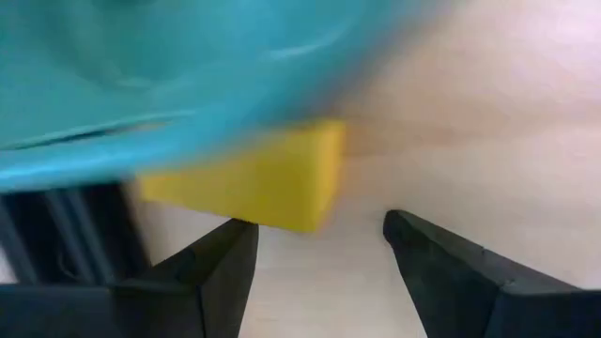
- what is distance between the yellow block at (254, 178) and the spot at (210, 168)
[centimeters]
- 1.5 centimetres.
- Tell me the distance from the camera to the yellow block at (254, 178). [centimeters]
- 8.9 centimetres.
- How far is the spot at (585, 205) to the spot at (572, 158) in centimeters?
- 1.6 centimetres.
